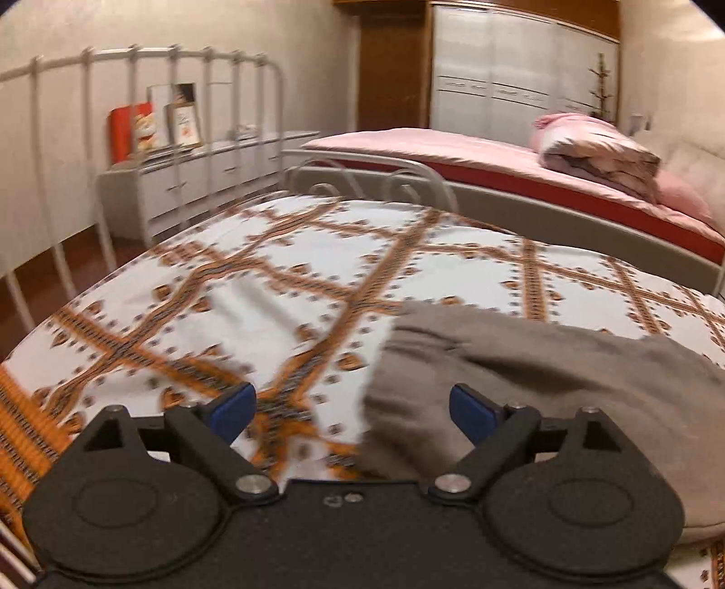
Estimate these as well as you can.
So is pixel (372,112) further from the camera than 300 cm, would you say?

yes

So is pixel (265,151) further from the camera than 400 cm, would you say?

no

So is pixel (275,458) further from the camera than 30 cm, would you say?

no

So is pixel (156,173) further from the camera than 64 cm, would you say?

yes

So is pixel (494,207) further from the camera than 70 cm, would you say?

yes

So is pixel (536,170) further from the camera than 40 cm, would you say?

yes

